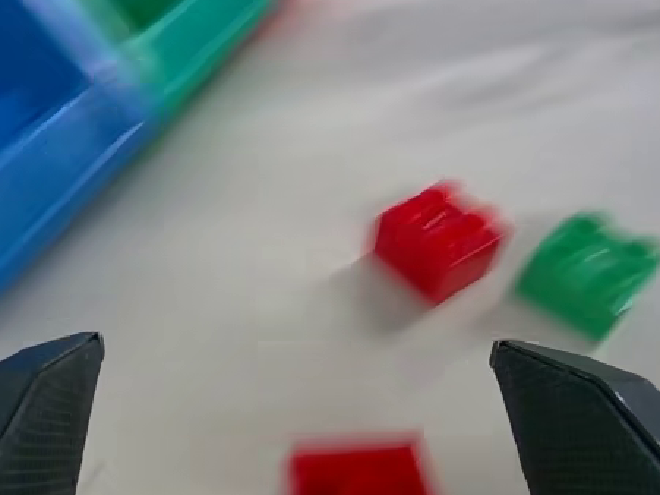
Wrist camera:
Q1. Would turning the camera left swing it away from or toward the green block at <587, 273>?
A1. away from

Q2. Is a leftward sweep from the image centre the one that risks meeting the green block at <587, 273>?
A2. no

